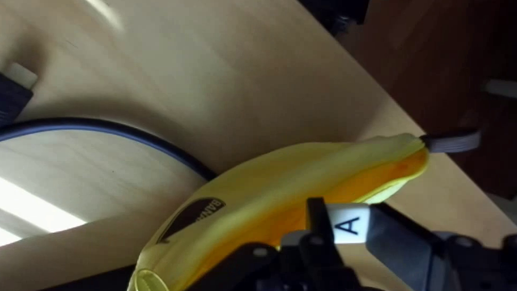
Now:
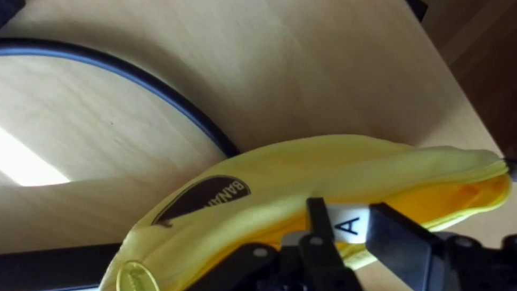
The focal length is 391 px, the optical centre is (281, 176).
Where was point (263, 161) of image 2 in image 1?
[237, 182]
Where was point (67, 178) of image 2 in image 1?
[84, 220]
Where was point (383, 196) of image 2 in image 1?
[330, 195]
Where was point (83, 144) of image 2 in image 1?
[93, 192]
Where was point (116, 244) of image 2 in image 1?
[132, 265]
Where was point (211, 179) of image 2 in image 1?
[196, 201]
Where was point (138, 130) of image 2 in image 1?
[134, 173]
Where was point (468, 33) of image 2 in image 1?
[413, 12]
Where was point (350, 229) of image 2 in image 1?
moved
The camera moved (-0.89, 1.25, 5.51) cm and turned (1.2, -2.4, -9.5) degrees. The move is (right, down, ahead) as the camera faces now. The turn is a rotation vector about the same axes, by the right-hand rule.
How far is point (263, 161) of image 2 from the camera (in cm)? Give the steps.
Match in image 1: (237, 182)
Lens distortion: small
Corrected for the turn = (237, 182) rotated by (-1.2, 2.4, 9.5) degrees = (252, 184)
Disparity in y = 184 - 161 = 23 px
Pixels from centre = 184 - 176 = 8 px
Depth = (focal length · move down - pixels from centre · move ahead) / disparity = (391 · 1.25 - 8 · 5.51) / 23 = (488.75 - 44.08) / 23 = 444.67 / 23 = 19.3 cm
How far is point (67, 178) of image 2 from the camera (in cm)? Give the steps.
Match in image 1: (84, 220)
Lens distortion: small
Corrected for the turn = (84, 220) rotated by (-1.2, 2.4, 9.5) degrees = (99, 196)
Disparity in x = 99 - 67 = 32 px
Pixels from centre = 99 - 281 = -182 px
Depth = (focal length · move right - pixels from centre · move ahead) / disparity = (391 · (-0.89) - (-182) · 5.51) / 32 = (-347.99 - (-1002.82)) / 32 = 654.83 / 32 = 20.5 cm
